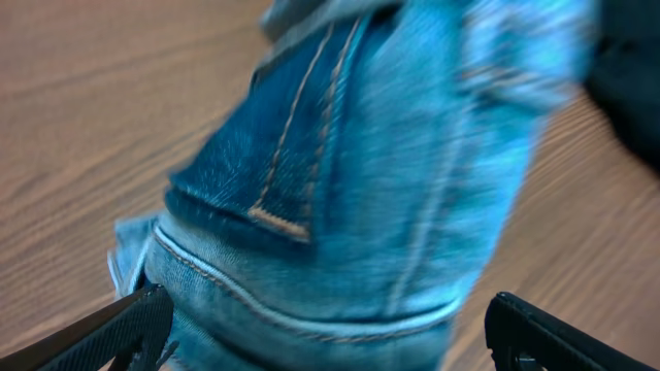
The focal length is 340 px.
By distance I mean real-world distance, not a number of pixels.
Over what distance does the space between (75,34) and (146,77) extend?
0.090m

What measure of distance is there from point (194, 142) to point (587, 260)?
0.394 m

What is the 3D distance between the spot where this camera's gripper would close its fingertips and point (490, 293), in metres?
0.254

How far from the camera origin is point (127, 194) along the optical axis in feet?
0.920

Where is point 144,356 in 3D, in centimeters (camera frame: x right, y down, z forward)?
(-4.7, 4.3, 8.4)

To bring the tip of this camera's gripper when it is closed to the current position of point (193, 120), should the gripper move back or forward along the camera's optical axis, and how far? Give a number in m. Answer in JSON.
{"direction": "forward", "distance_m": 0.222}

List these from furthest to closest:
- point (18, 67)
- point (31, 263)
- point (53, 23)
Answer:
point (53, 23) → point (18, 67) → point (31, 263)

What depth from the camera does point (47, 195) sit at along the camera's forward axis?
0.270 m

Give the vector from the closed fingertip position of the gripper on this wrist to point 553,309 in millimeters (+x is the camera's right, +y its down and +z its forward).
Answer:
(201, 77, 203)

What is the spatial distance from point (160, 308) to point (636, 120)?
497 millimetres

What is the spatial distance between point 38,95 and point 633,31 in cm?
63.4

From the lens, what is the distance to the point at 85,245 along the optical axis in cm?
25.9

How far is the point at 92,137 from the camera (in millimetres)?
295

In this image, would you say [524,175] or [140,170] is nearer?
[140,170]

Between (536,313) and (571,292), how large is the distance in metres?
0.298

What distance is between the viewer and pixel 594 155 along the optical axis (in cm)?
38.0

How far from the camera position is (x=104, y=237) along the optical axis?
0.264 m

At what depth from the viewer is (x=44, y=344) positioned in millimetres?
60

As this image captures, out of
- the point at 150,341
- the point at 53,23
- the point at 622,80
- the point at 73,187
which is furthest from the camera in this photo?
the point at 622,80

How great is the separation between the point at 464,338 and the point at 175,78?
1.178 ft

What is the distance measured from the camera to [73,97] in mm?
308

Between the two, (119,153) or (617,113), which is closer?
(119,153)

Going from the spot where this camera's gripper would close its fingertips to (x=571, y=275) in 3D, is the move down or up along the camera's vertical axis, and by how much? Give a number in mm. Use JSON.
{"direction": "down", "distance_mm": 51}

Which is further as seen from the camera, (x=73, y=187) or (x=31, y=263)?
(x=73, y=187)

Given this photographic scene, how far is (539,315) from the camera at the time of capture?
76mm

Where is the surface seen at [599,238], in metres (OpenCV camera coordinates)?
(0.272, 0.053, 0.336)

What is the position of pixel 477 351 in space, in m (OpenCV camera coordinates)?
(0.121, 0.137, 0.274)
